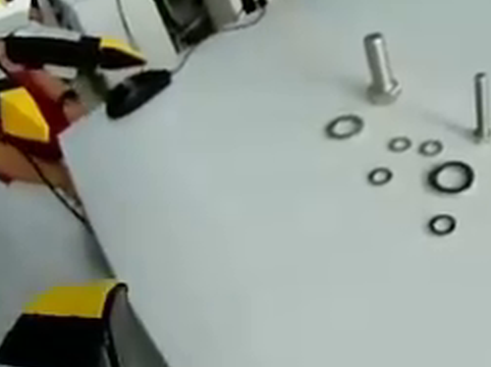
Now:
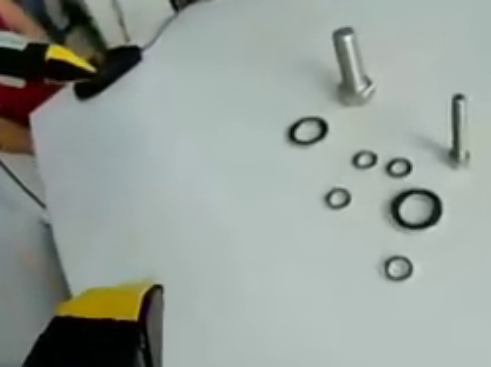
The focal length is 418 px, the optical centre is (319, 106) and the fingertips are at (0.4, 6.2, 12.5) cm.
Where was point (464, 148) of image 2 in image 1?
[487, 125]
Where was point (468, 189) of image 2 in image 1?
out of view
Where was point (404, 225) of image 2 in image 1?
[442, 190]
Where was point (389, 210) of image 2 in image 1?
[427, 181]
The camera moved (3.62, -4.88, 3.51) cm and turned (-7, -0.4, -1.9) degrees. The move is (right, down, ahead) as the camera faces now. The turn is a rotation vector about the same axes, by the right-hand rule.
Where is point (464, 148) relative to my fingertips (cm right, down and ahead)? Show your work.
Same point in image 1: (487, 125)
Lens distortion: large, but it mostly cancels out here
Corrected for the turn = (487, 125) rotated by (7, 0.4, 1.9) degrees = (491, 79)
Disparity in y = 79 − 148 = -69 px
Pixels from centre = 79 − 106 = -27 px
Depth = (focal length × move down − pixels from centre × move ahead) / disparity = (418 × (-4.88) − (-27) × 3.51) / (-69) = (-2039.84 − (-94.77)) / (-69) = -1945.07 / (-69) = 28.2 cm
Right of the camera ≈ 10.3 cm
Down from the camera ≈ 2.9 cm
Offset = (right, down, depth) − fingertips = (10.3, 2.9, 28.2) − (0.4, 6.2, 12.5) = (9.9, -3.3, 15.7) cm
Is that point where the fingertips would close? no
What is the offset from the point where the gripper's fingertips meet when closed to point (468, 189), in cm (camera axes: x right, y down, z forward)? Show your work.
Same point in image 1: out of view, so can't triangulate
Estimated depth ≈ 27.1 cm
Right of the camera ≈ 10.3 cm
Down from the camera ≈ 5.7 cm
Offset = (right, down, depth) − fingertips = (10.3, 5.7, 27.1) − (0.4, 6.2, 12.5) = (9.9, -0.5, 14.6) cm
Is that point where the fingertips would close? no
